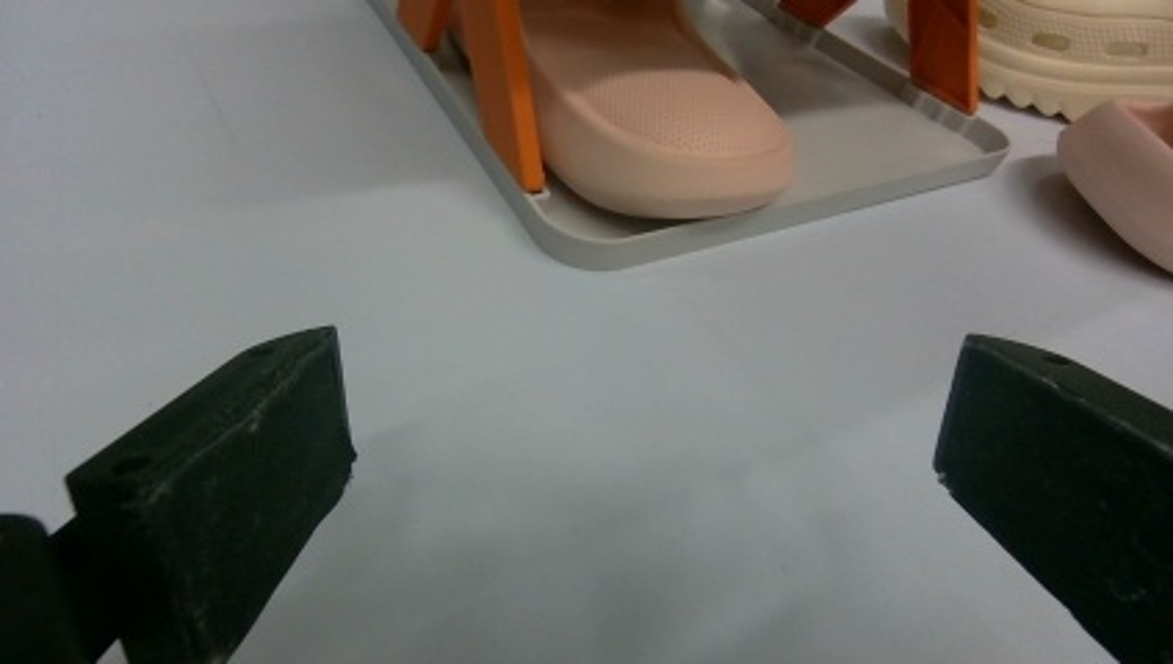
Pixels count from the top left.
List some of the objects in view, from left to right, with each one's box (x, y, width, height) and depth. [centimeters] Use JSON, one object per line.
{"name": "gray tray", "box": [371, 0, 639, 271], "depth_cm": 27.8}
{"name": "orange plastic rack", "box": [398, 0, 579, 194], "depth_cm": 29.0}
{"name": "pink clog shoe", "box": [520, 0, 271, 219], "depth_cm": 19.2}
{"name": "beige clog shoe", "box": [885, 0, 288, 119], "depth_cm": 34.9}
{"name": "pink clog shoe", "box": [1057, 102, 116, 169], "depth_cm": 23.5}

